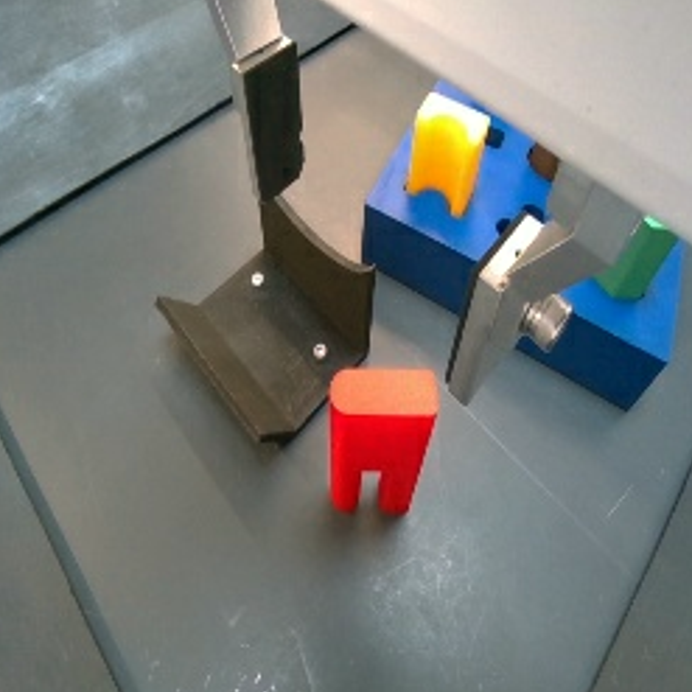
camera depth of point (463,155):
0.313 meters
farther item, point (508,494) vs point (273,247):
point (273,247)
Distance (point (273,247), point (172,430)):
0.137 meters
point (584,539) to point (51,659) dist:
0.314 meters
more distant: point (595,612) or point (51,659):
point (595,612)
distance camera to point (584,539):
0.282 meters
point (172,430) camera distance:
0.311 meters
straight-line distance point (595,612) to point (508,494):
0.069 meters
